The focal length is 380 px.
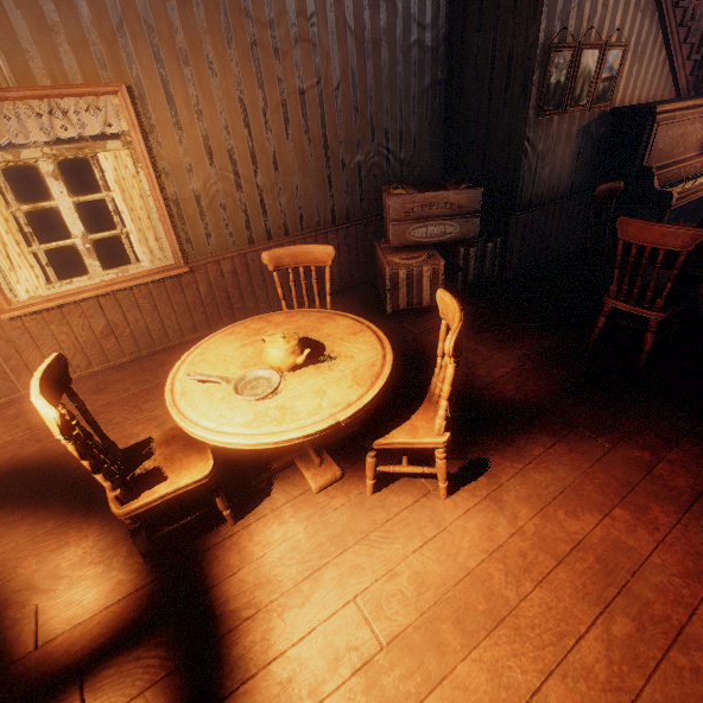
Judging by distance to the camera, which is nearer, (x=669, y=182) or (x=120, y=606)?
(x=120, y=606)

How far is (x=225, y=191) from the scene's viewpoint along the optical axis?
3.98 m

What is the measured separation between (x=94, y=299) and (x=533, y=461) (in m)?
4.11

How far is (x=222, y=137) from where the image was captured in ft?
12.3

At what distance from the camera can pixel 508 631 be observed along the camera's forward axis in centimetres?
181

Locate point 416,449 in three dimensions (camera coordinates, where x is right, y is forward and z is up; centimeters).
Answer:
(47, 277, -71)

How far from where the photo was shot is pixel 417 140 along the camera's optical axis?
4.98 meters

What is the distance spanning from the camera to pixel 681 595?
6.11 feet

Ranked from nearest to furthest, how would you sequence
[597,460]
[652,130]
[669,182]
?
[597,460] → [652,130] → [669,182]

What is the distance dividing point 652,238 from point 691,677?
2.67m

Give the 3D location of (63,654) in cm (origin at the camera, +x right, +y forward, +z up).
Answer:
(-140, 190, -147)

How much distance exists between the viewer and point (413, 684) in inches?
66.2

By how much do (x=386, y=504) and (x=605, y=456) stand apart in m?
1.52

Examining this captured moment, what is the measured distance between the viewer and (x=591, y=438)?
8.87ft

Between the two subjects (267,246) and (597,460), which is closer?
(597,460)

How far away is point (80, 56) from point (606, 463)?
4952mm

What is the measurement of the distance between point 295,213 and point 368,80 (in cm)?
172

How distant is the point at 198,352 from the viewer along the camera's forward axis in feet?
8.51

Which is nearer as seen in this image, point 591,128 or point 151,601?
point 151,601

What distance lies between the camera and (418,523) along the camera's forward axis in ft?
7.53

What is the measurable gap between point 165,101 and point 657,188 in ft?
19.0

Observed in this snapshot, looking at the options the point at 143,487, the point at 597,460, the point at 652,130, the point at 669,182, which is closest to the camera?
the point at 143,487

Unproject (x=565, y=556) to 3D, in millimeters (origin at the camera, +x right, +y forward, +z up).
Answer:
(1155, 2061, -1101)
